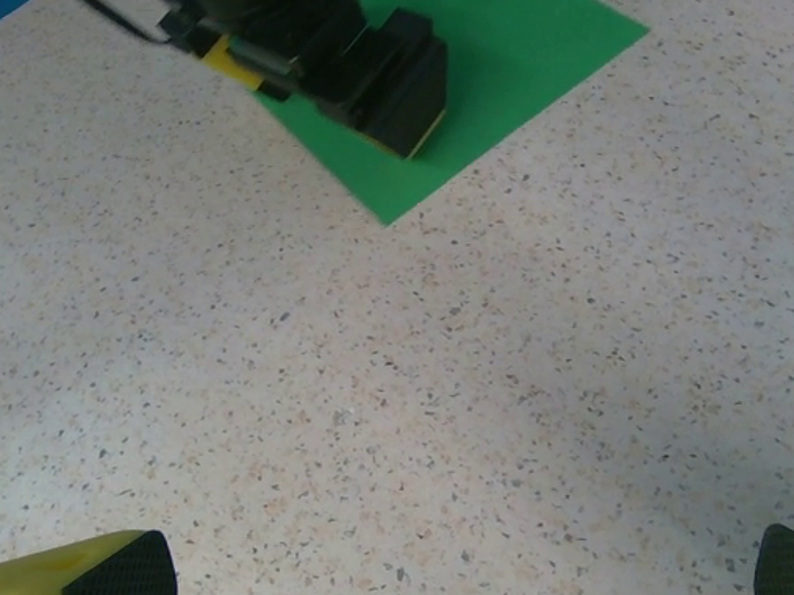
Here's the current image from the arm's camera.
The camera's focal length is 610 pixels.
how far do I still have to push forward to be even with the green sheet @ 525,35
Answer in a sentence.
Moving straight along its axis, the tool tip reaches the level of the green sheet @ 525,35 after 0.341 meters.
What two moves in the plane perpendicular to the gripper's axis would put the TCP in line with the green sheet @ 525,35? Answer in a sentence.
The sideways and vertical offset from the gripper's axis to the green sheet @ 525,35 is 0.038 meters right and 0.072 meters up.
